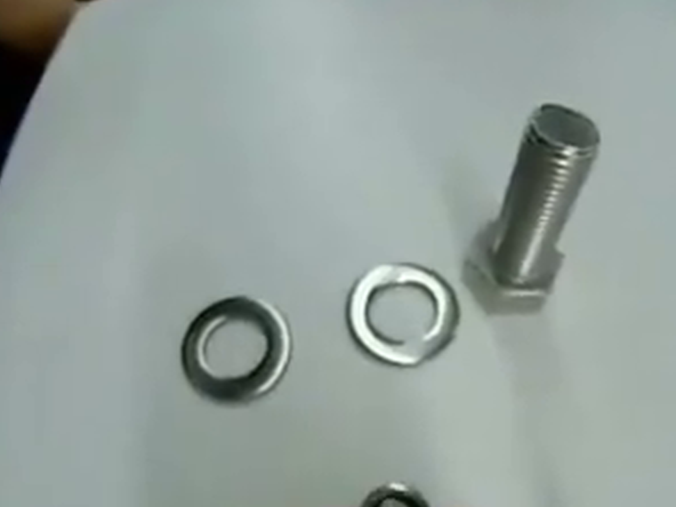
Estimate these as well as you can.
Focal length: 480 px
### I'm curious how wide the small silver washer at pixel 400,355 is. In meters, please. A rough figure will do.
0.04 metres

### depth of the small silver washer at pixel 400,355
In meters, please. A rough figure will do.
0.15 metres

